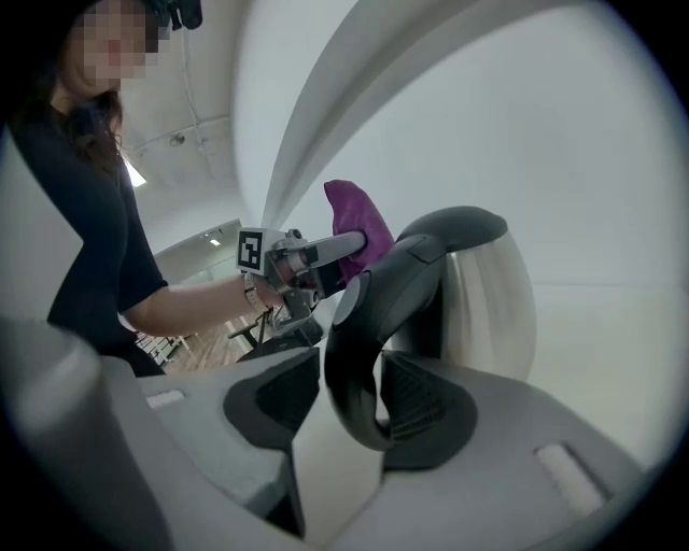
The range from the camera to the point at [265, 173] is 87.4cm.
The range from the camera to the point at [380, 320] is 8.2cm.
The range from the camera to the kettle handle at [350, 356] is 8.3cm.
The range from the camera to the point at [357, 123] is 42.7cm.
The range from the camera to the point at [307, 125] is 49.6cm.
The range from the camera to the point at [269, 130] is 59.0cm.
